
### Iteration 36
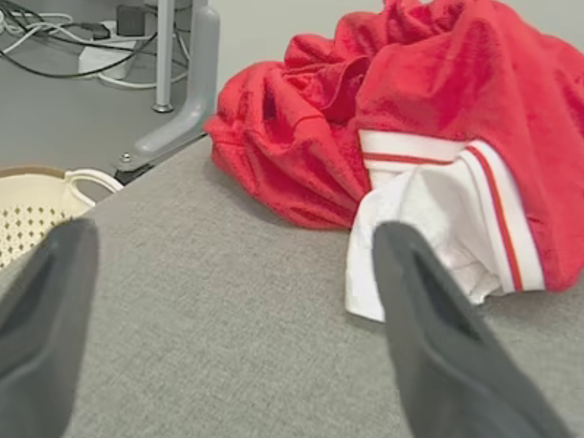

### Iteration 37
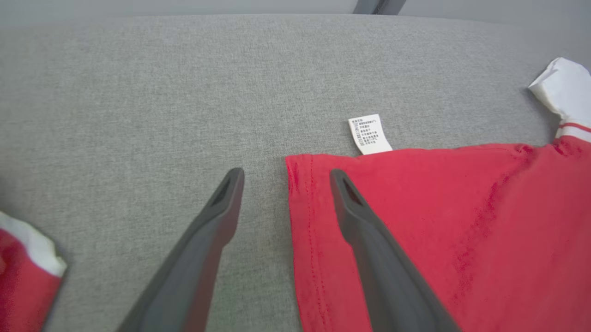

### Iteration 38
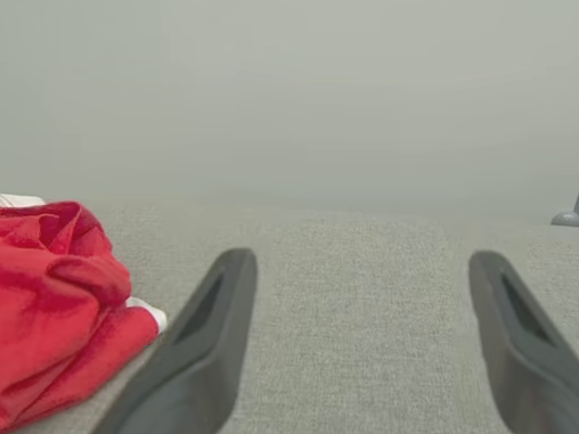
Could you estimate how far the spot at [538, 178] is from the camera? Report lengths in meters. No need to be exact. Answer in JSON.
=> {"answer_m": 0.71}
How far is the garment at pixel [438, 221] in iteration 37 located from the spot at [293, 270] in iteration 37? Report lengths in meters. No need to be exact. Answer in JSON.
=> {"answer_m": 0.11}
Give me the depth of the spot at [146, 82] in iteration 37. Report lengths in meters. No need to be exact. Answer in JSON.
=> {"answer_m": 0.17}
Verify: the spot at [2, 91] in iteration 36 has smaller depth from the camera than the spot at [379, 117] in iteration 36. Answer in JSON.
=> {"answer": false}
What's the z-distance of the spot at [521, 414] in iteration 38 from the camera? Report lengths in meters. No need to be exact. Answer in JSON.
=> {"answer_m": 0.07}
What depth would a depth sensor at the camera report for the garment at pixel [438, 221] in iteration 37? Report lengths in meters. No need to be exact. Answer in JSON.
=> {"answer_m": 0.16}
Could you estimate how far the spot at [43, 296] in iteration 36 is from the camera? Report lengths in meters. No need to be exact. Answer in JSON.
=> {"answer_m": 0.09}
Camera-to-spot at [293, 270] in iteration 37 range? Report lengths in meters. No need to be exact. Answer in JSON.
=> {"answer_m": 0.14}
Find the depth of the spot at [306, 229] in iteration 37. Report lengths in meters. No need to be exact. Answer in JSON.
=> {"answer_m": 0.14}
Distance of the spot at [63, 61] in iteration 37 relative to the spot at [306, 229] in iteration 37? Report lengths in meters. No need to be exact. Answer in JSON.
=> {"answer_m": 0.23}
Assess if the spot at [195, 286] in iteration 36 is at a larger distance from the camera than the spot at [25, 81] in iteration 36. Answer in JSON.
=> {"answer": false}
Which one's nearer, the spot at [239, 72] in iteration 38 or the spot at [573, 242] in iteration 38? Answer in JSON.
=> {"answer": "spot at [573, 242] in iteration 38"}
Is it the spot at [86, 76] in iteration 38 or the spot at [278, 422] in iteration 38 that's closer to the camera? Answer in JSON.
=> {"answer": "spot at [278, 422] in iteration 38"}
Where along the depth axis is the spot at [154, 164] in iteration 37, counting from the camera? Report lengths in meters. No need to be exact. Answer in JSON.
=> {"answer_m": 0.15}
